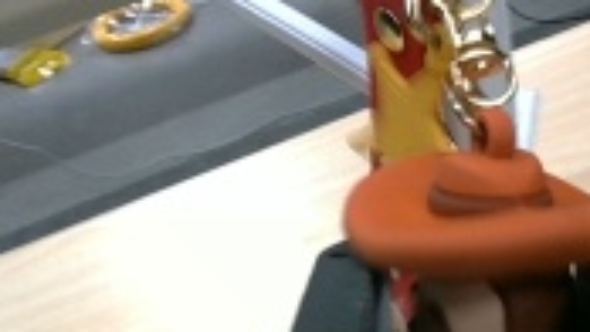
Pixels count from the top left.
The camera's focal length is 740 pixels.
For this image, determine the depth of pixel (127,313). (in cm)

roughly 33.7 cm

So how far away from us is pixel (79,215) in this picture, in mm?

roughly 1643 mm

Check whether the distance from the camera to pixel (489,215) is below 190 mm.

yes

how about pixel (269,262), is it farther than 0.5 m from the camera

no

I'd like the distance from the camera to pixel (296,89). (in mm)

roughly 1860 mm

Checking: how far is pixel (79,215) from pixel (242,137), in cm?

roughly 38.6 cm

